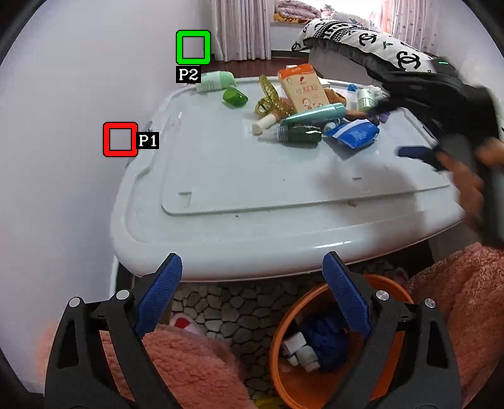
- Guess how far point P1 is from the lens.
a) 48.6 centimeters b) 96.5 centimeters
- a) 48.6 centimeters
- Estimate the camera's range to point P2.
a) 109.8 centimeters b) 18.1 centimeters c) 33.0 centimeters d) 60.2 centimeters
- a) 109.8 centimeters
